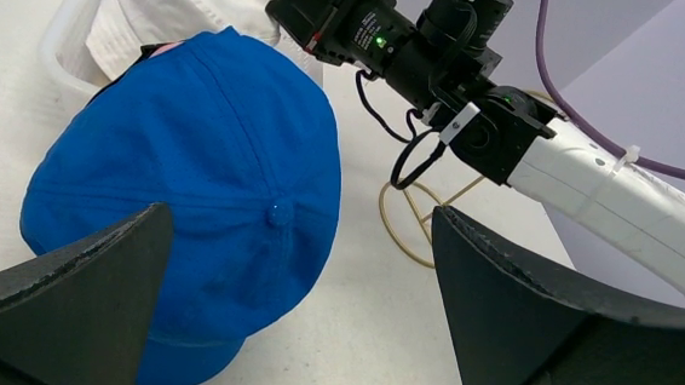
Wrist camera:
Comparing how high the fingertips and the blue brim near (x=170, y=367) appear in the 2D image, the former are higher.
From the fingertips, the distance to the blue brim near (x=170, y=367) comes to 9.8 in.
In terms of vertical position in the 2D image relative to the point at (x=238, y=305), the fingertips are further up.
